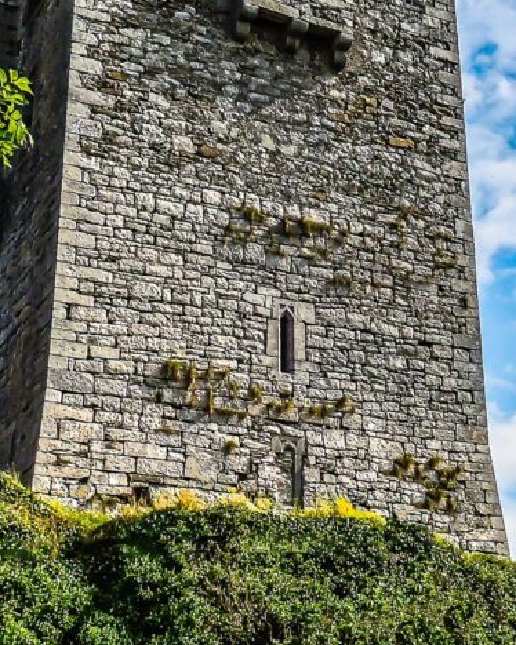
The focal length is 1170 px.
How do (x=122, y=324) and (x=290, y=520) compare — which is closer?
(x=290, y=520)

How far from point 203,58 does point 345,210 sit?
2353mm

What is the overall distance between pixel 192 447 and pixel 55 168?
3.20 meters

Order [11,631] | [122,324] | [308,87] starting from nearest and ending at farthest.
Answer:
1. [11,631]
2. [122,324]
3. [308,87]

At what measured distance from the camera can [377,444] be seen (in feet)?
41.0

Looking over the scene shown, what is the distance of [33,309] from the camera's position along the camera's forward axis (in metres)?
11.9

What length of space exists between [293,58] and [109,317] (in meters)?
4.21

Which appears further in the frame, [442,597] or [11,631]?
[442,597]

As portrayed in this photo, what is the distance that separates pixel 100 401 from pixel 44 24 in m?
4.86

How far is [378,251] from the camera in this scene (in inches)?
529

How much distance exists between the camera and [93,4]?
12737mm

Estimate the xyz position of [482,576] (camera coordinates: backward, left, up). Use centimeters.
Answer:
(-1002, -192, -217)

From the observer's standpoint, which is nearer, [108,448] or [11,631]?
[11,631]

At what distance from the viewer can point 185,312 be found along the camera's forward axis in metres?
12.0

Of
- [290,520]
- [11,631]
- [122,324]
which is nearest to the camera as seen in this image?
[11,631]

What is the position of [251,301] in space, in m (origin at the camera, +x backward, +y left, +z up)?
(-12.39, 0.06, 0.23)

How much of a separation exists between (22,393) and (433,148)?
601 centimetres

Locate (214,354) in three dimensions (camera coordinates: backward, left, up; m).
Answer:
(-11.94, 0.44, -0.33)

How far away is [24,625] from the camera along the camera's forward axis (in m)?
7.85

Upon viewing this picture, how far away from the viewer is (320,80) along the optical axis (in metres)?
13.9

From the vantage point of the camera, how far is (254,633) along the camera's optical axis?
8353 mm

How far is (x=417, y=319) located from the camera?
43.8 ft

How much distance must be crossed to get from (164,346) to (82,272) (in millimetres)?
1098
